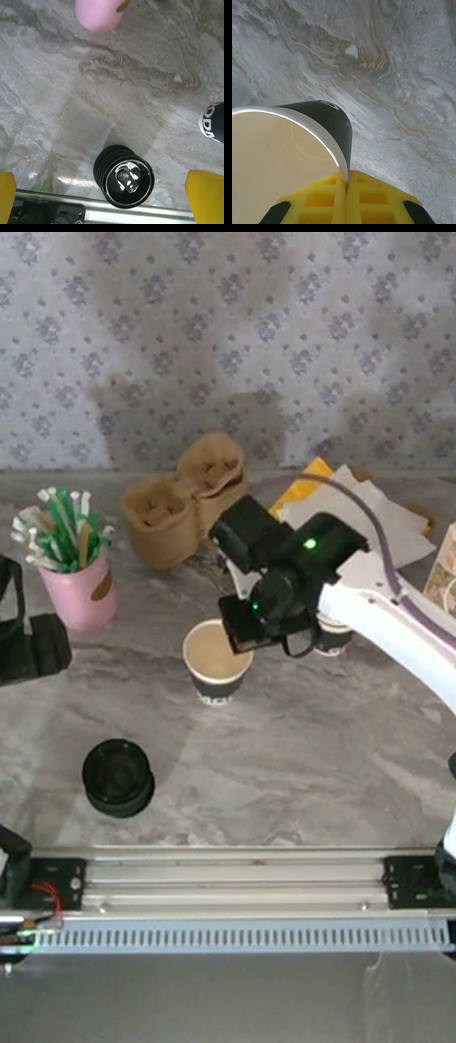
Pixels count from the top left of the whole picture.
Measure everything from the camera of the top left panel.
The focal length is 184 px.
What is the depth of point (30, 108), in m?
0.379
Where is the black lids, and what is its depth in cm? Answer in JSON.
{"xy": [123, 175], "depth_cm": 31.4}
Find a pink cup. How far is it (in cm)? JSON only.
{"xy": [99, 14], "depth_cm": 32.9}
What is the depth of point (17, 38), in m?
0.379
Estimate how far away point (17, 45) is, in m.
0.378
